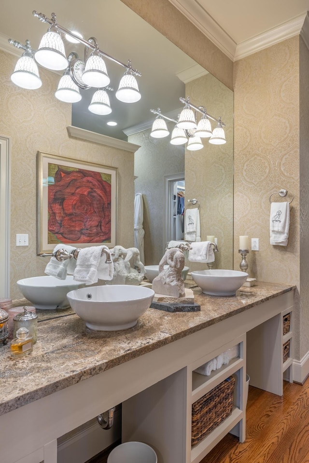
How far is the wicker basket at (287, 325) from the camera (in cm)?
235.4
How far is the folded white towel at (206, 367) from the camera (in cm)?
153.1
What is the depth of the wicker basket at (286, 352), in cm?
237.9
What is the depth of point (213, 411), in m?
1.53
